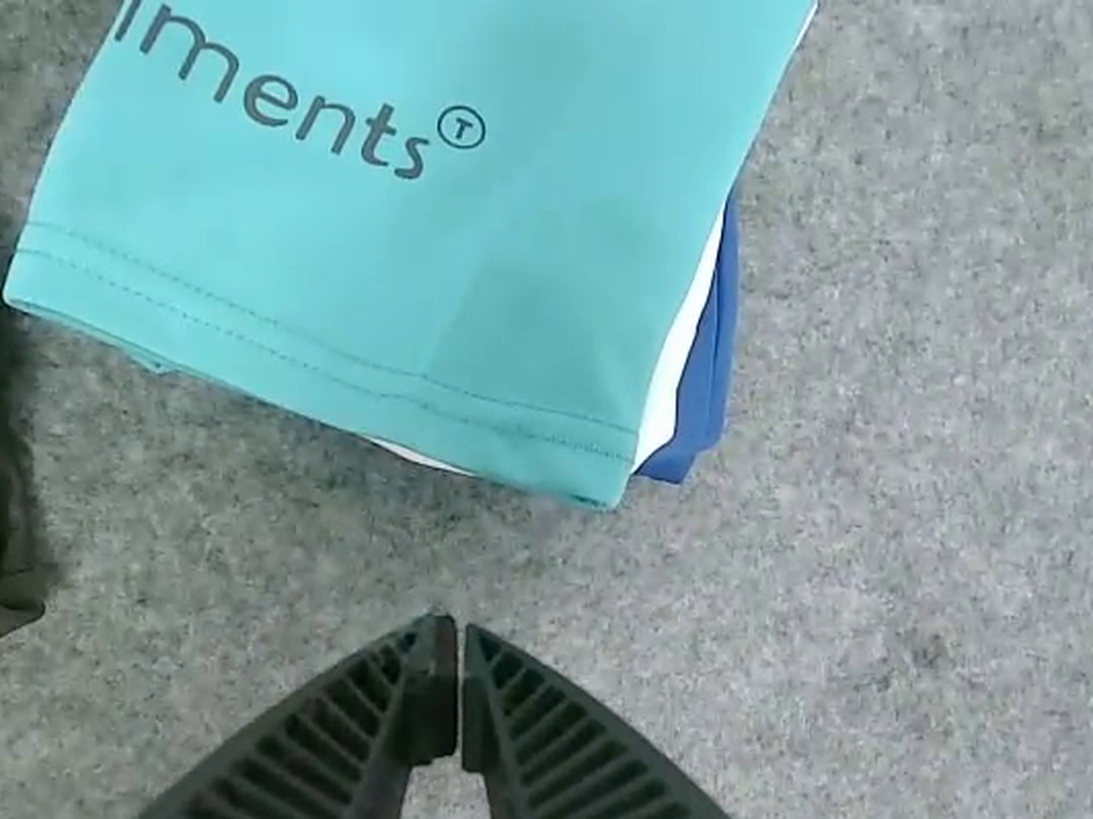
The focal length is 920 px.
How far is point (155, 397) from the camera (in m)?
0.246
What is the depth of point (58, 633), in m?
0.235
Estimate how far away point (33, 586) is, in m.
0.235
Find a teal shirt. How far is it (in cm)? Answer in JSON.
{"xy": [459, 224], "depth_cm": 21.3}
